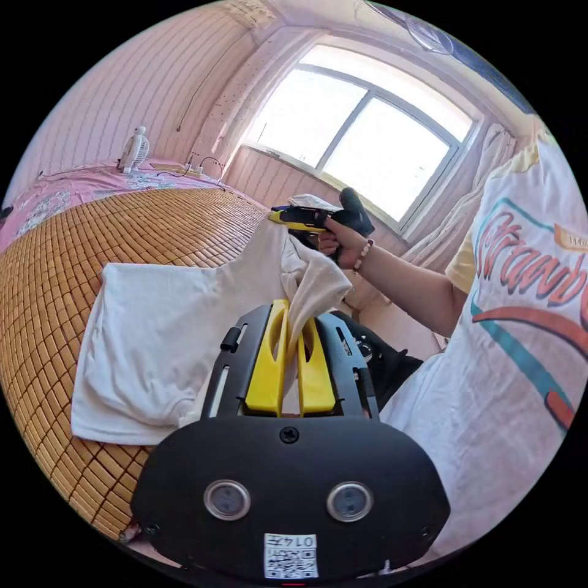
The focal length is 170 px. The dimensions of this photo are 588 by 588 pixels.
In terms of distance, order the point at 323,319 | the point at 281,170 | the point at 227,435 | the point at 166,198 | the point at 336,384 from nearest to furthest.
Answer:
1. the point at 227,435
2. the point at 336,384
3. the point at 323,319
4. the point at 166,198
5. the point at 281,170

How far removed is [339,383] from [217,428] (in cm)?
5.1

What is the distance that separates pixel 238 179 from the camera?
1.570 meters

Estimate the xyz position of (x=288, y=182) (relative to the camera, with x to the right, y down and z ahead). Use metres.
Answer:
(-0.081, -1.183, 1.494)

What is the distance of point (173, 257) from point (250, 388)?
17.34 inches

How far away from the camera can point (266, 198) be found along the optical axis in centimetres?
162.6

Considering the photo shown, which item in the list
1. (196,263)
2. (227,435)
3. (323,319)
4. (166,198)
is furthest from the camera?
(166,198)

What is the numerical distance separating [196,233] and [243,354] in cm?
57.2

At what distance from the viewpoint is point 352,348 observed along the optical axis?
0.279 ft

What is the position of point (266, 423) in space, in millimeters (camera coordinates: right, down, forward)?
(-10, 41, 49)

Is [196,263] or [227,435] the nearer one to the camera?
[227,435]

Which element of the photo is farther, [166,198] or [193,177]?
[193,177]

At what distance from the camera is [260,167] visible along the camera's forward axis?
1485 mm

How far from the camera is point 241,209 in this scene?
85.7cm

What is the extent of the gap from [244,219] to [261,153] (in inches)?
52.51

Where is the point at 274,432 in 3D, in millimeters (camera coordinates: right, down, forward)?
(-7, 43, 46)

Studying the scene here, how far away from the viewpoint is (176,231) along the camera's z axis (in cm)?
44.2

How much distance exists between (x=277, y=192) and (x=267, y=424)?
6.290 ft

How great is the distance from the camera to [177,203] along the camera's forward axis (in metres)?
0.576

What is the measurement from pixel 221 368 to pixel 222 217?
776 millimetres

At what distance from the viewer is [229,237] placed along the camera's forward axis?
56.7cm

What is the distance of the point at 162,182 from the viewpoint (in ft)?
2.192

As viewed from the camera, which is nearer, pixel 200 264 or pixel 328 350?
pixel 328 350
